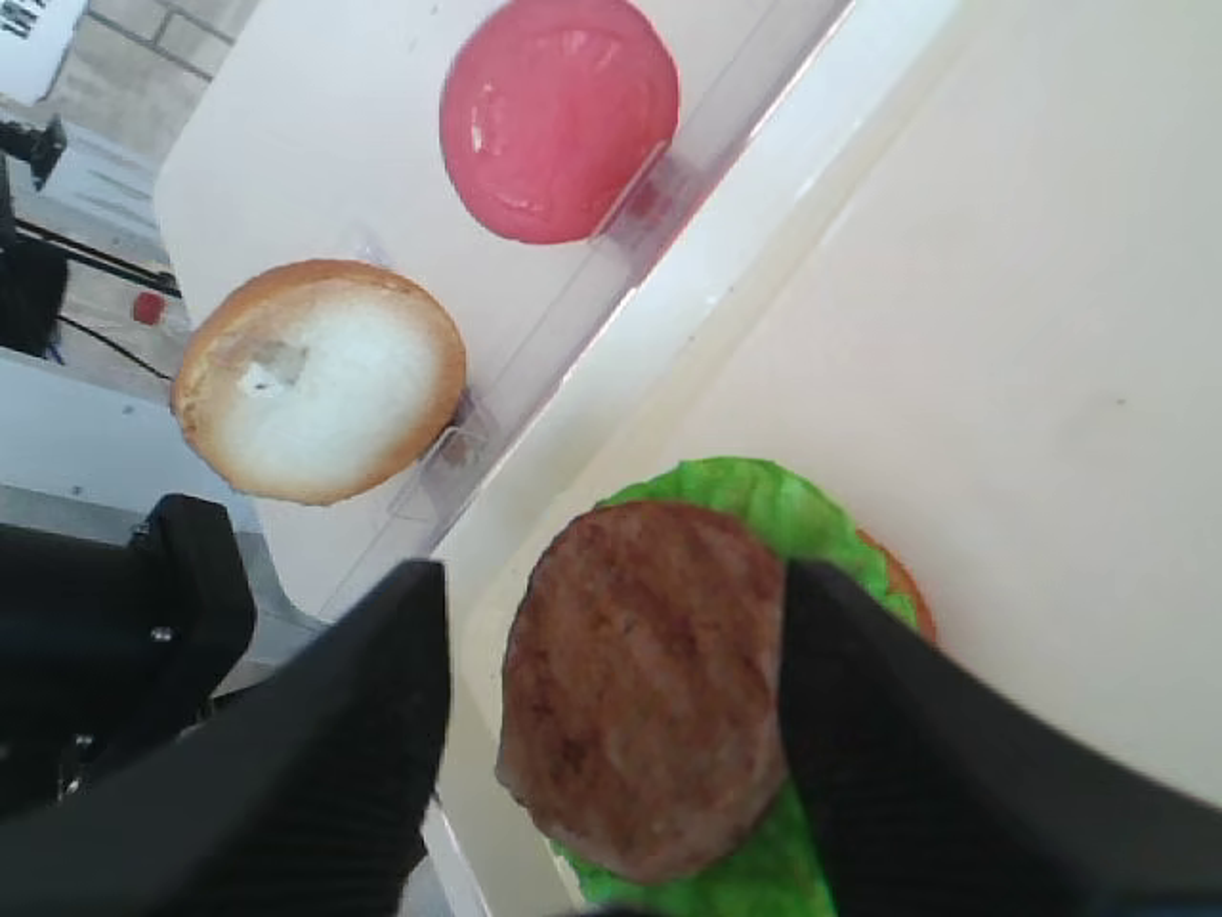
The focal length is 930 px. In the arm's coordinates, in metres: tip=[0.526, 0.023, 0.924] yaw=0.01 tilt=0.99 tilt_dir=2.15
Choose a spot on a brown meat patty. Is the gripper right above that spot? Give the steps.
Brown meat patty: at (642, 759)
Going straight down, the gripper lands at: (961, 710)
Gap right in the image ≈ -0.062 m
Gap up in the image ≈ -0.010 m
Image right, in the arm's axes = (cos(yaw), sin(yaw)) = (cos(0.01), sin(0.01)) = (1.000, 0.010)
Image up, in the arm's axes = (-sin(yaw), cos(yaw)) = (-0.010, 1.000)
Move = gap right · image right + gap up · image up = -0.062 · (1.000, 0.010) + (-0.010) · (-0.010, 1.000) = (-0.062, -0.011) m
Goal = tip + move = (0.526, 0.023) + (-0.062, -0.011) = (0.464, 0.012) m
Length of the move = √((-0.062)² + (-0.011)²) = 0.063 m
Lined up (within 0.02 m)? 0.063 ≥ 0.02, so no
